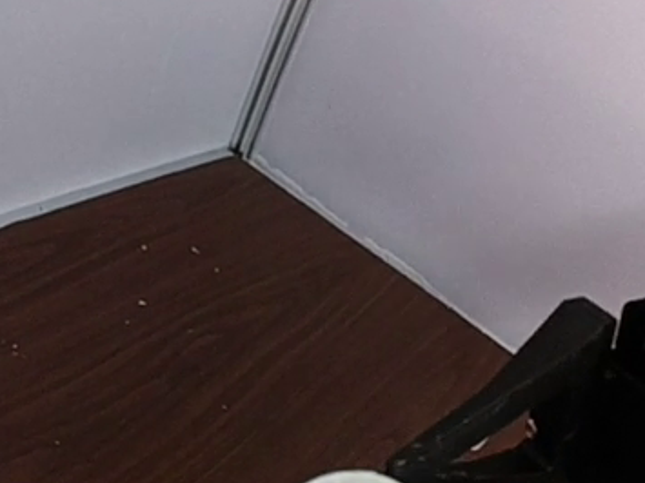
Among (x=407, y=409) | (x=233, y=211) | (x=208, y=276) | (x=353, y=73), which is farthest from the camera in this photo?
(x=353, y=73)

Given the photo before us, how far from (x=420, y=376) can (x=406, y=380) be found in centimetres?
2.0

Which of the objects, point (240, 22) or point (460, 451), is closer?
point (460, 451)

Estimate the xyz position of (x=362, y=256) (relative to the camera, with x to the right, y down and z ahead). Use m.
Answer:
(0.051, 0.020, 0.784)

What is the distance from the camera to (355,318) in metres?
0.675

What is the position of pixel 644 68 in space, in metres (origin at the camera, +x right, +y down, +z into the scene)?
(0.366, -0.200, 0.616)

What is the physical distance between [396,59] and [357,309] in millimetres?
332

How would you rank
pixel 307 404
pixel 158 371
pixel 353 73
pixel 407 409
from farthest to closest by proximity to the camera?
pixel 353 73
pixel 407 409
pixel 307 404
pixel 158 371

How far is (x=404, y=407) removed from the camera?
58.8cm

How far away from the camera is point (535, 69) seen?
0.687 meters

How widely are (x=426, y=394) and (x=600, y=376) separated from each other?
0.467 m

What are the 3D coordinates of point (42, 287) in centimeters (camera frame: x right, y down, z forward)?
(-26.2, 4.2, 53.3)

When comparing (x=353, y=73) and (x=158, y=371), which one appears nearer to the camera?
(x=158, y=371)

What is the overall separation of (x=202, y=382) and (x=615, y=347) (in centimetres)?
40.9

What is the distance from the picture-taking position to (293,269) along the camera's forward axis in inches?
27.78

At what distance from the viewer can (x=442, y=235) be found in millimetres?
812

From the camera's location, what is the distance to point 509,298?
785 mm

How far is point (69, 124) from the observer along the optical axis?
0.620 metres

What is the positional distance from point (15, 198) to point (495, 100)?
0.571 meters

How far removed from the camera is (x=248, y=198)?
2.604 feet

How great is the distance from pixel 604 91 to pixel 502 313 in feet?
1.053

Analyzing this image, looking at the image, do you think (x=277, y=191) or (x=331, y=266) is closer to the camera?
(x=331, y=266)

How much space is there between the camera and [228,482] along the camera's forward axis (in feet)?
1.469
